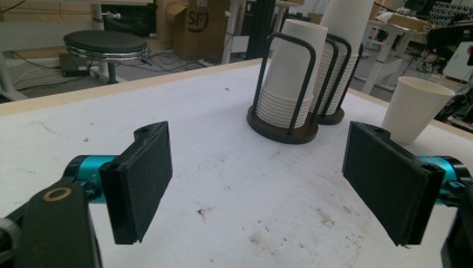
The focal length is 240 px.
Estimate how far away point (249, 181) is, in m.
0.250
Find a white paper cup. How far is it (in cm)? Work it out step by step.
Location: (421, 97)
Edges: (405, 143), (428, 82)
Span in pixels = √((428 − 405)² + (143 − 82)²) = 65 px
Real span ≈ 10.2 cm
Distance from the camera = focal length × real span ÷ span in pixels = 240 × 10.2 ÷ 65 = 37.7 cm
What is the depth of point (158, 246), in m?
0.173
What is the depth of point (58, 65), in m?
1.841
